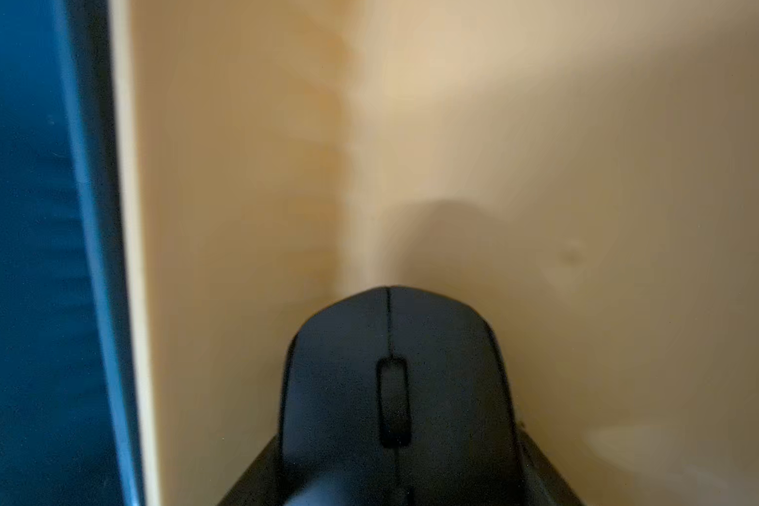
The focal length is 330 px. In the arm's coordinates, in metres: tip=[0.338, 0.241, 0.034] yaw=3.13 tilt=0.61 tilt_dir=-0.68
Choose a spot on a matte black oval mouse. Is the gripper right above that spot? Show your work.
Matte black oval mouse: at (394, 393)
Spot straight below the gripper: (397, 451)
Offset right in the image: about 0.008 m
Offset up in the image: about 0.025 m
Image right, in the arm's axes = (cos(yaw), sin(yaw)) = (cos(3.13), sin(3.13)) = (-1.000, 0.012)
Image up, in the arm's axes = (-sin(yaw), cos(yaw)) = (-0.012, -1.000)
Move = offset right * image right + offset up * image up = 0.008 * (-1.000, 0.012) + 0.025 * (-0.012, -1.000) = (-0.008, -0.025) m
Goal = tip + move = (0.338, 0.241) + (-0.008, -0.025) = (0.330, 0.216) m
Distance to move = sqrt((-0.008)^2 + (-0.025)^2) = 0.026 m
Lined up (within 0.02 m)? 0.026 >= 0.02, so no
